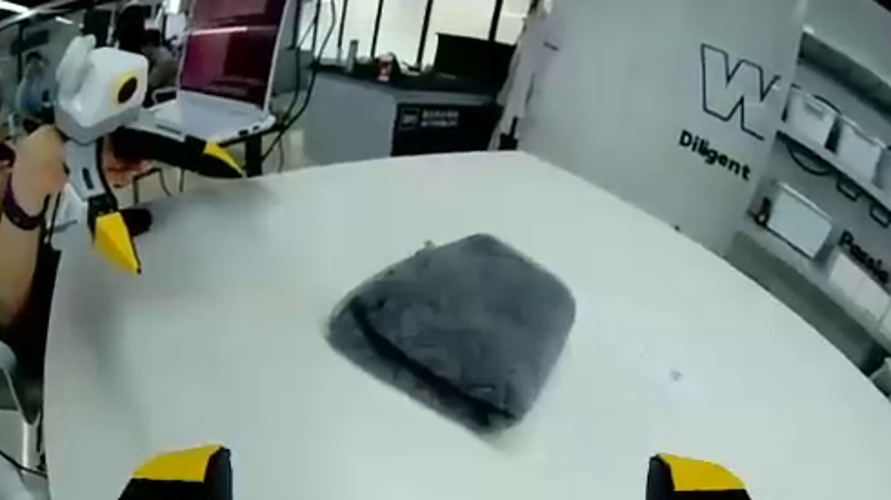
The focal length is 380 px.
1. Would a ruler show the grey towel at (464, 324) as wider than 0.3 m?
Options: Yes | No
No
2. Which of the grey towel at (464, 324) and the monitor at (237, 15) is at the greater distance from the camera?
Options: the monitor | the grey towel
the monitor
